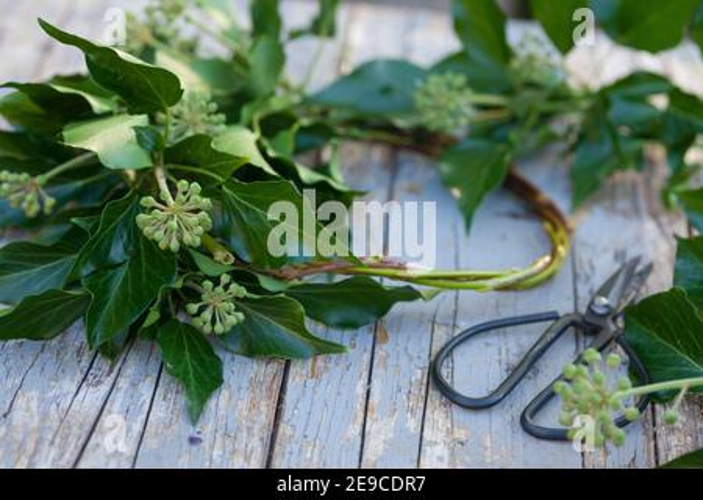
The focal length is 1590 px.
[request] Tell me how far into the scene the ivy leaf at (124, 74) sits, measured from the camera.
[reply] Around 811 mm.
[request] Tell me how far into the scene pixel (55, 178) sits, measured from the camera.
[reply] Around 909 mm.
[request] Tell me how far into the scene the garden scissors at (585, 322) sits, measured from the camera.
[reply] Around 867 mm.
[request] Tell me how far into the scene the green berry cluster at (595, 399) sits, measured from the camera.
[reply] Around 739 mm.
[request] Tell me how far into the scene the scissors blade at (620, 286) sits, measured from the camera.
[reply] Around 911 mm.
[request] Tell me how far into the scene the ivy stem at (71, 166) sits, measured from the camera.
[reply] Around 890 mm.
